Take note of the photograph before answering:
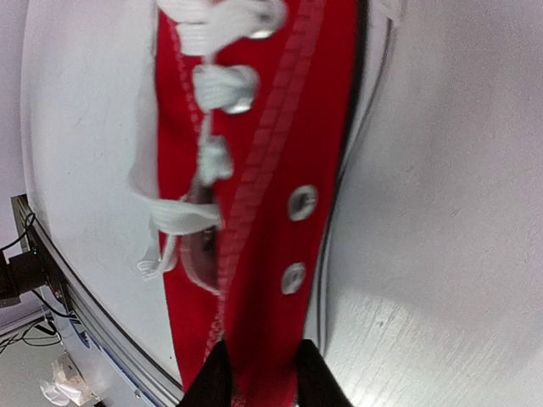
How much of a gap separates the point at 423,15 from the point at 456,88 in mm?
26

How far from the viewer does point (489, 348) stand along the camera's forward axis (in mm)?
79

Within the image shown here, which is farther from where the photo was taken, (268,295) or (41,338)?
(41,338)

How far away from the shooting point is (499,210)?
0.234ft

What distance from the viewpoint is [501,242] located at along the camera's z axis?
72 mm

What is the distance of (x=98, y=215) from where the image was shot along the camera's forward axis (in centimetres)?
22.9

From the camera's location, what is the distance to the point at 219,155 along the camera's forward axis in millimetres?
66

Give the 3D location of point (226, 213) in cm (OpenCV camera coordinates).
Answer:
(-0.9, 0.2, 6.9)

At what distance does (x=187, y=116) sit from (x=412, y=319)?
111 mm

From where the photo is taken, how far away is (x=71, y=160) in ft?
0.808

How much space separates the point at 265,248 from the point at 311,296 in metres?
0.057

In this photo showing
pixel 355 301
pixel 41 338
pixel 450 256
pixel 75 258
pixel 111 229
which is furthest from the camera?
pixel 41 338

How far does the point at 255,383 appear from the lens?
83mm

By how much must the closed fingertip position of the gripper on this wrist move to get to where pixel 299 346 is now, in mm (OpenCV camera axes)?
(9, -4, -5)

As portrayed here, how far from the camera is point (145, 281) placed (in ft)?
0.673

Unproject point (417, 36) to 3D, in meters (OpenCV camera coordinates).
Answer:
(0.048, -0.052, 0.073)

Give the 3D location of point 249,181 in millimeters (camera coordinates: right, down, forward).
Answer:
(-4, -5, 68)

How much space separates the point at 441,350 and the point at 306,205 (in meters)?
0.083

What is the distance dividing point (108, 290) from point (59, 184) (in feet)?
0.459

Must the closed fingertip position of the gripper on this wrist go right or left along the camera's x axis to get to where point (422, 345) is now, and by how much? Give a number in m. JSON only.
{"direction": "right", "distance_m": 0.060}

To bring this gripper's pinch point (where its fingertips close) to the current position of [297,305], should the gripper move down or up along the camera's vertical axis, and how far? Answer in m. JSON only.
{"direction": "up", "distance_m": 0.021}

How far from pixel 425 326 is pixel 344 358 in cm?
4.2

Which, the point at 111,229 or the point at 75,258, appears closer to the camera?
the point at 111,229

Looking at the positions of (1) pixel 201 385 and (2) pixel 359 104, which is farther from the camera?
(2) pixel 359 104

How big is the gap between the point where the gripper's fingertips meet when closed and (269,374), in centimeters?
1.0

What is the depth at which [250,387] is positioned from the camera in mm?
82

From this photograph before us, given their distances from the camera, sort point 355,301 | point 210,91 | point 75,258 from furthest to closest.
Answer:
1. point 75,258
2. point 355,301
3. point 210,91
